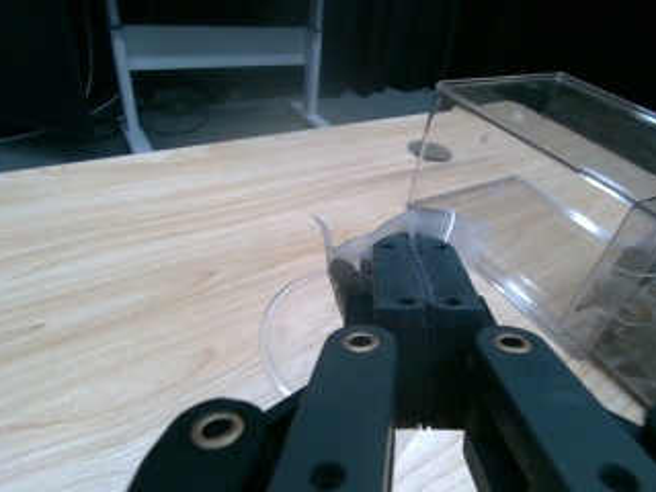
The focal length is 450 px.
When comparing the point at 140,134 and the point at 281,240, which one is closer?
the point at 281,240

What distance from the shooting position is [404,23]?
6.909 feet

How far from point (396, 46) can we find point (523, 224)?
2128 mm

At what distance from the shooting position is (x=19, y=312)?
262mm

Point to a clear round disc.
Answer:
(290, 339)

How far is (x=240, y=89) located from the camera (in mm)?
2061

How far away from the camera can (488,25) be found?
4.126 ft

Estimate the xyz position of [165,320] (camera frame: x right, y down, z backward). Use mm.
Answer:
(-94, 44, -267)

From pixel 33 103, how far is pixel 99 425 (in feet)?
4.835

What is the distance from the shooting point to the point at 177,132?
1.721 meters

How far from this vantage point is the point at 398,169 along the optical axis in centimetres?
44.0

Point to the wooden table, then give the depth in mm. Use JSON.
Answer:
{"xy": [85, 255], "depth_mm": 303}

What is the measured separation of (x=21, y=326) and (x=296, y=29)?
174.3cm

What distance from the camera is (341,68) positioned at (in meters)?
2.123

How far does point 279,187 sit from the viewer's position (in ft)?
1.278

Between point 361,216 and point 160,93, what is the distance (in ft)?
6.104

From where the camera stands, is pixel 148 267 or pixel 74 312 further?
pixel 148 267

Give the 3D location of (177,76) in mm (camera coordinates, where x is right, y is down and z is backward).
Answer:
(-637, -720, -1947)

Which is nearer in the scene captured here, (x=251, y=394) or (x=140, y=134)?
(x=251, y=394)
